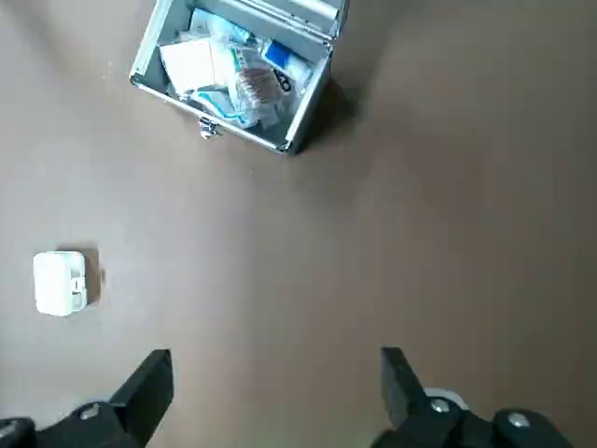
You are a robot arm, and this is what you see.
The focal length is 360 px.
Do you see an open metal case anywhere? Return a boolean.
True
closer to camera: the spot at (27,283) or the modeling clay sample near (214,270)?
I don't see the modeling clay sample anywhere in the frame.
